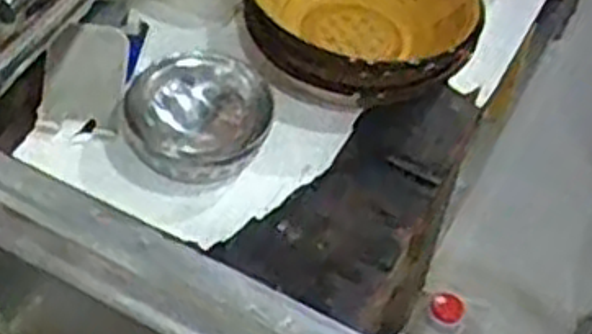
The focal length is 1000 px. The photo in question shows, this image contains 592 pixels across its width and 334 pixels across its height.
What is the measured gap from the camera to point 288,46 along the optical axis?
0.782 metres

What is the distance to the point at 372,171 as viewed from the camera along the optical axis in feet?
2.637

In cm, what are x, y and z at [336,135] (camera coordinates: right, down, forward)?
(3.3, -2.7, 83.7)

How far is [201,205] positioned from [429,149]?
20.0cm

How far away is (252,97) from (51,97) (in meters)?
0.172

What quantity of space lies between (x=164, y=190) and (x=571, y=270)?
3.350 ft

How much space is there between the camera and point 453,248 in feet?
5.448

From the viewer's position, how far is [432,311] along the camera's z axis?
1.223m

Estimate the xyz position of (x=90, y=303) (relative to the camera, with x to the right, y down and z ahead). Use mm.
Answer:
(-154, 103, 738)

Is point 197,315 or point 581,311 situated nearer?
point 197,315

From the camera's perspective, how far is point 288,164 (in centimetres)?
81.0

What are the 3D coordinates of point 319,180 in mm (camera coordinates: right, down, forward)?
(18, 11, 785)

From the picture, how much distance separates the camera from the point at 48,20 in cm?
83.6

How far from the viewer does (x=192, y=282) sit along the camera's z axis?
74.1 cm

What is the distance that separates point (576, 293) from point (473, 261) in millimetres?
168

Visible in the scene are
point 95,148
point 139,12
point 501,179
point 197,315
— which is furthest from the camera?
point 501,179

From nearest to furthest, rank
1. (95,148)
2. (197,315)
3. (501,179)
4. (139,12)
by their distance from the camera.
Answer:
1. (197,315)
2. (95,148)
3. (139,12)
4. (501,179)

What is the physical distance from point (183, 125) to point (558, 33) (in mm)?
1155

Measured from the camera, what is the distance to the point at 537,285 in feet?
5.444

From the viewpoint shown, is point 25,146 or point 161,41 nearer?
point 25,146

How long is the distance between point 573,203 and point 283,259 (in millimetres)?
938

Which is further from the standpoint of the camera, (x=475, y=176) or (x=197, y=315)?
(x=475, y=176)

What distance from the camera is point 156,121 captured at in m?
0.783
